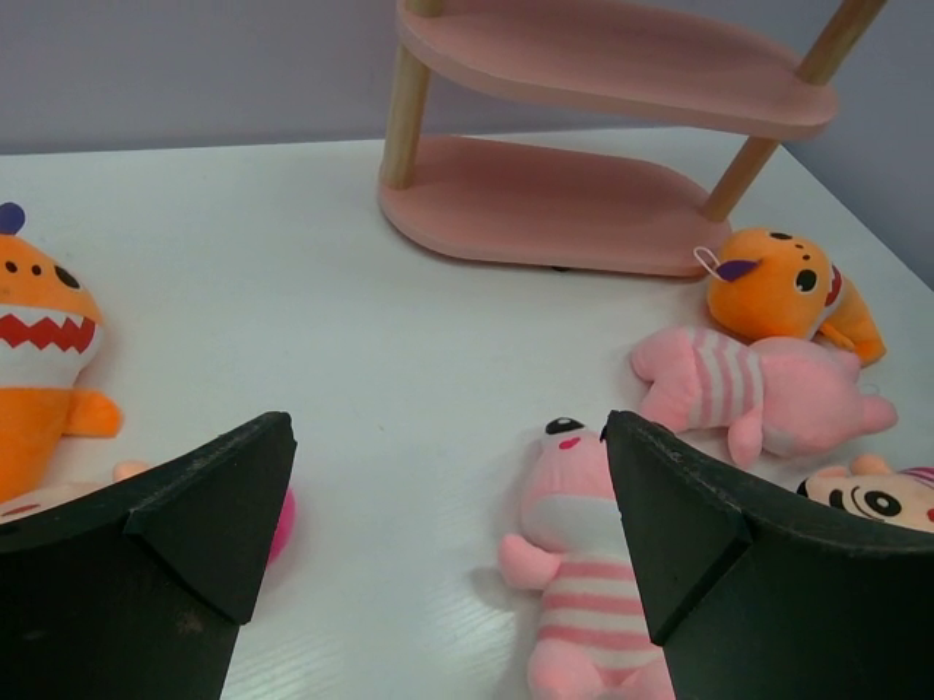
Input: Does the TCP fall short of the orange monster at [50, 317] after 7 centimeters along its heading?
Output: yes
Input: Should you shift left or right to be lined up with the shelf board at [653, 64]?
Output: right
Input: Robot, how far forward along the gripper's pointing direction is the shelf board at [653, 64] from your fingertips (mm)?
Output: approx. 394 millimeters
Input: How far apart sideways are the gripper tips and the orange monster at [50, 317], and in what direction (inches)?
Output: left: 10.1 inches
